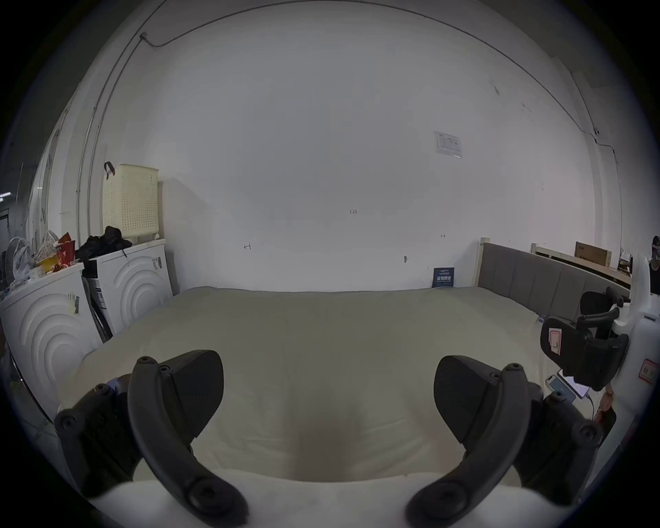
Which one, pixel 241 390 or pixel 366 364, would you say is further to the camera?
pixel 366 364

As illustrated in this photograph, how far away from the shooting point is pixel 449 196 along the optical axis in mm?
1088

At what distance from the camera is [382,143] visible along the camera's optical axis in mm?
1011

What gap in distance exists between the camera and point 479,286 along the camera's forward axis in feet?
3.614

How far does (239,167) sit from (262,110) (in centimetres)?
41.7

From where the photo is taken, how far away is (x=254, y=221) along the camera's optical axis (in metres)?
1.098

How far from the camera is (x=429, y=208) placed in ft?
3.626

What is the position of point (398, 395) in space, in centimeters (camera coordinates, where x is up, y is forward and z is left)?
(-32.8, 40.0, -17.2)

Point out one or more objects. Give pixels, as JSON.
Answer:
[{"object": "white washing machine", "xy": [135, 286]}, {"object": "cream laundry basket", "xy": [130, 201]}]

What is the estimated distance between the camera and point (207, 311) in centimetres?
81.4

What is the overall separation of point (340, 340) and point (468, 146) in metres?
1.511

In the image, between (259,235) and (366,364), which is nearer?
(366,364)

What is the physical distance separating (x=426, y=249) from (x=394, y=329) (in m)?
0.685

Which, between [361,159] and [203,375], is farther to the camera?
[361,159]

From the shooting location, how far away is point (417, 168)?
1.049 meters

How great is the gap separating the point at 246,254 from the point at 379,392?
1.044 m

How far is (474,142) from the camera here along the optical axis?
0.990 m

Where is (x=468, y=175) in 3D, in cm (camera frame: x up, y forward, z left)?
(63.0, 105.2, -96.4)
